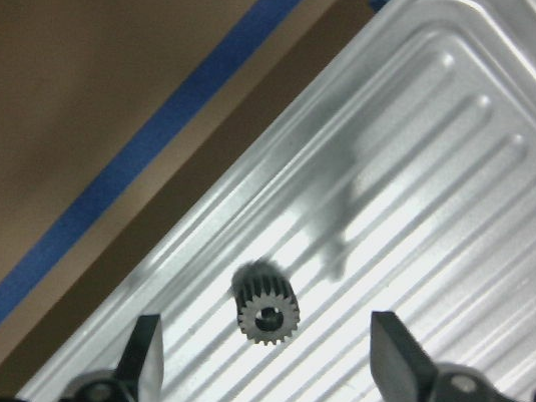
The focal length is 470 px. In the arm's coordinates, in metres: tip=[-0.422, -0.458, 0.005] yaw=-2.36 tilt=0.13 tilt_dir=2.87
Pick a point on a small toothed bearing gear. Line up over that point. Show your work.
Small toothed bearing gear: pixel (264, 296)
Spot straight below the gripper: (264, 333)
Error right in the picture ≈ 0.000 m
Error up in the picture ≈ 0.016 m
Picture right, in the arm's axes = (cos(yaw), sin(yaw)) = (cos(-2.36), sin(-2.36)) = (-0.710, -0.704)
Picture up, in the arm's axes = (-sin(yaw), cos(yaw)) = (0.704, -0.710)
Move = error right · picture right + error up · picture up = 0.000 · (-0.710, -0.704) + 0.016 · (0.704, -0.710) = (0.011, -0.011) m
New position = tip + move = (-0.422, -0.458) + (0.011, -0.011) = (-0.411, -0.469) m
Distance to move = √(0.011² + (-0.011)²) = 0.016 m
Lined up already (within 0.02 m)? 0.016 < 0.02, so yes
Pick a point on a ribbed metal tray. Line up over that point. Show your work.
Ribbed metal tray: pixel (394, 190)
Spot straight below the gripper: (264, 333)
Error right in the picture ≈ 0.046 m
Error up in the picture ≈ 0.047 m
Picture right, in the arm's axes = (cos(yaw), sin(yaw)) = (cos(-2.36), sin(-2.36)) = (-0.710, -0.704)
Picture up, in the arm's axes = (-sin(yaw), cos(yaw)) = (0.704, -0.710)
Move = error right · picture right + error up · picture up = 0.046 · (-0.710, -0.704) + 0.047 · (0.704, -0.710) = (0.000, -0.066) m
New position = tip + move = (-0.422, -0.458) + (0.000, -0.066) = (-0.422, -0.524) m
Distance to move = √(0.000² + (-0.066)²) = 0.066 m
Lined up already (within 0.02 m)? 0.066 ≥ 0.02, so no
